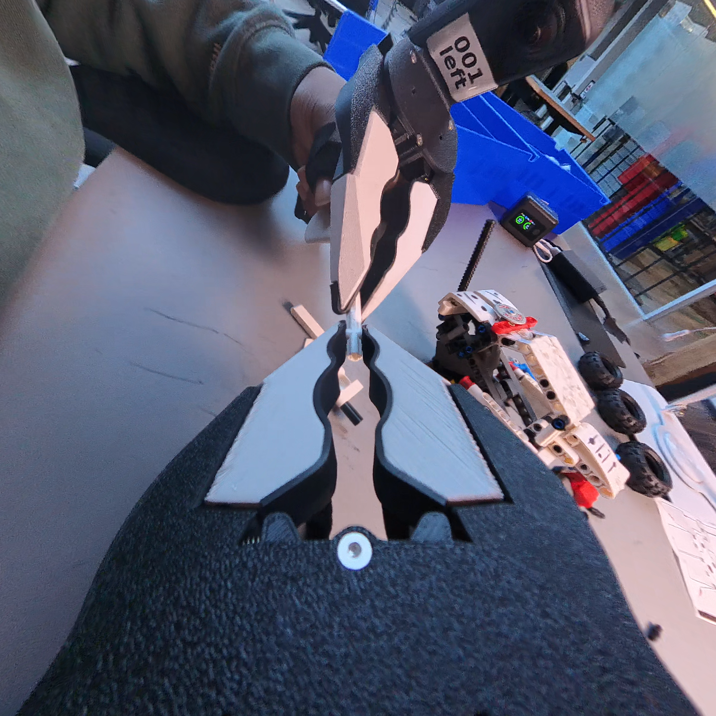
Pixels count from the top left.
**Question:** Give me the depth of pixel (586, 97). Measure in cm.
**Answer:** Somewhere near 459.2 cm.

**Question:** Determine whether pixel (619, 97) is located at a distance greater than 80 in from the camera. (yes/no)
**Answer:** yes

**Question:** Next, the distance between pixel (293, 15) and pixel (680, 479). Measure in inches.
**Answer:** Roughly 145.0 in in a straight line.

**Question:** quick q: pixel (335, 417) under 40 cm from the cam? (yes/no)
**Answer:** yes

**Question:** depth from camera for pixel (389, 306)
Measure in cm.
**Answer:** Approximately 28.7 cm.

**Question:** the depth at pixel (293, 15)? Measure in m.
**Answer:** 2.427 m, roughly.

